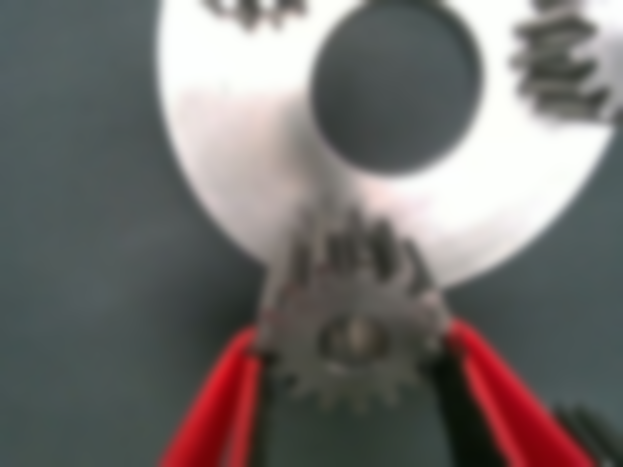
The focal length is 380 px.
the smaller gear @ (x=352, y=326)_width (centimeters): 3.8
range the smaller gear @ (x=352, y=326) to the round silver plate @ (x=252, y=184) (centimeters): 5.5
